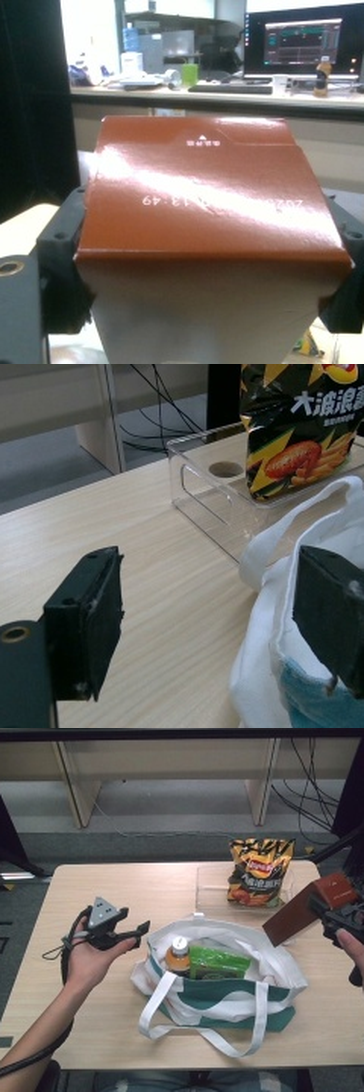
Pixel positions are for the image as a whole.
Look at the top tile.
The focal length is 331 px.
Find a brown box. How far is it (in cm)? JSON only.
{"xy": [206, 205], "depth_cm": 7.6}
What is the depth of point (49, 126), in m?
1.541
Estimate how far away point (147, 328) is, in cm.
8.6
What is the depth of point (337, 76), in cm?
164.6
